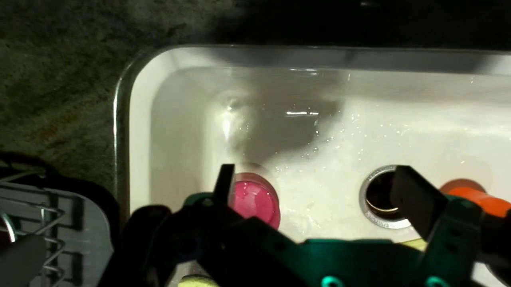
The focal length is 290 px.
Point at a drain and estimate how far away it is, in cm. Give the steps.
Location: (380, 211)
Edges: (374, 170), (388, 228)
Span in pixels = √((388 − 374)² + (228 − 170)²) = 60 px
Physical span ≈ 10.5 cm
Distance = focal length × physical span ÷ span in pixels = 290 × 10.5 ÷ 60 = 50.8 cm
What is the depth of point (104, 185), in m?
0.32
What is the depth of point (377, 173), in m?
0.50
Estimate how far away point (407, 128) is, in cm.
47.8
